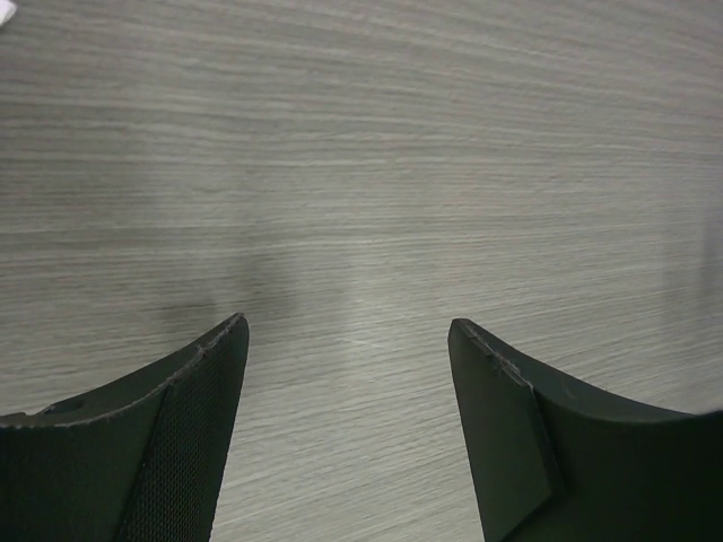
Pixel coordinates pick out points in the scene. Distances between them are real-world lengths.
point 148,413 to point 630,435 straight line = 74 millimetres
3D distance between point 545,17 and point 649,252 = 178 millimetres
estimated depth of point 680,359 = 340 millimetres
